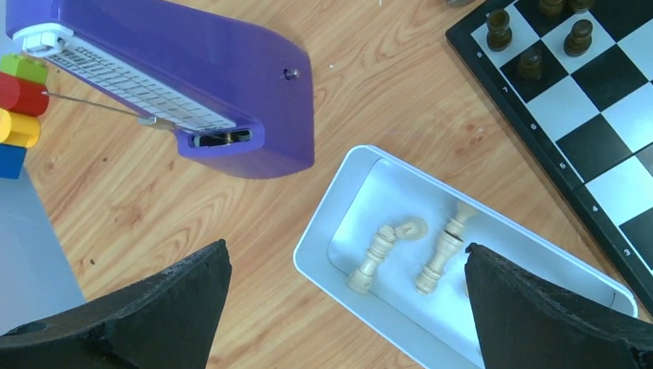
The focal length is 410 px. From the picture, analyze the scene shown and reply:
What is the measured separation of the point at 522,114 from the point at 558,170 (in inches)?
1.74

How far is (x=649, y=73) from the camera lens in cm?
24.2

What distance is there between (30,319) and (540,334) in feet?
1.687

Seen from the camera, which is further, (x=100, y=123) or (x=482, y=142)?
(x=100, y=123)

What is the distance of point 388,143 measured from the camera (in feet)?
1.069

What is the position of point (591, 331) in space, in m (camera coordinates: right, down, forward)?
(0.048, 0.027, 0.071)

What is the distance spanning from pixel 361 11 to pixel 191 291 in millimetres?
296

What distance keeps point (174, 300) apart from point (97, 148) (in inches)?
16.59

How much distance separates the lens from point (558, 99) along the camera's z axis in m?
0.262

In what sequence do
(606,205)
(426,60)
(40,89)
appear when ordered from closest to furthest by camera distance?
1. (606,205)
2. (426,60)
3. (40,89)

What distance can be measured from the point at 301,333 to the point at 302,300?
0.089 feet

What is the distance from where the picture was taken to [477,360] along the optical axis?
28.2 centimetres

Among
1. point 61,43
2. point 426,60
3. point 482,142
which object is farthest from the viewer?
point 426,60

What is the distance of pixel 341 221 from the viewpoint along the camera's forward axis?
333 mm

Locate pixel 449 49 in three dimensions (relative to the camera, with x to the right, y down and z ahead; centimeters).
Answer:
(9.3, -10.2, 31.2)

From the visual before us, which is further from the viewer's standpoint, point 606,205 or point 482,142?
point 482,142

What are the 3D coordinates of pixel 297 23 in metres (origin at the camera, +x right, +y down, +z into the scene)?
(-0.025, -0.141, 0.371)

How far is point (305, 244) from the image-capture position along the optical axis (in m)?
0.289

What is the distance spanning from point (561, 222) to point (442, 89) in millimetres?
128

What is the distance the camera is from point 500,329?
0.364ft

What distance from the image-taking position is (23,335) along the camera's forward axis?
0.230 feet

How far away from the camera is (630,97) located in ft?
0.804

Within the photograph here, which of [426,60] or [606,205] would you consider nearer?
[606,205]
